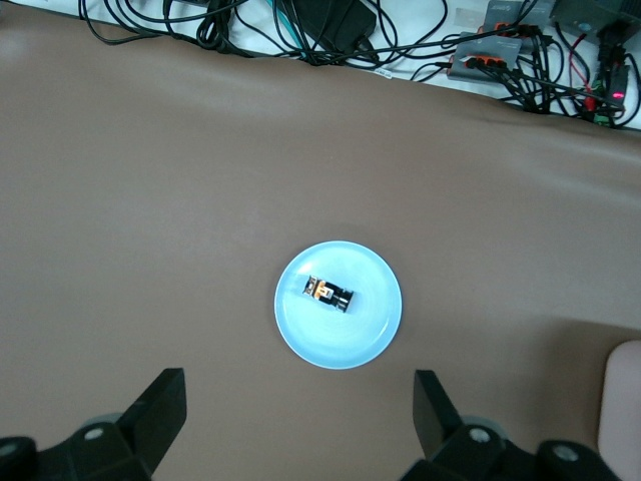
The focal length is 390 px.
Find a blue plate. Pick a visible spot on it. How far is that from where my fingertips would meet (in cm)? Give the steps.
Where the fingertips would meet: at (299, 391), depth: about 16.4 cm
Blue plate: at (331, 338), depth: about 57.6 cm
Forward = object depth - fingertip depth = 57.6 - 16.4 = 41.2 cm
Right of the fingertips: about 2.1 cm
Down from the fingertips: about 7.6 cm
Total distance = sqrt(forward^2 + right^2 + down^2) = sqrt(41.2^2 + 2.1^2 + 7.6^2) = 41.9 cm
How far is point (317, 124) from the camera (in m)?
0.609
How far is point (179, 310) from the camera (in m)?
0.585
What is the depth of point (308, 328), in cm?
57.8
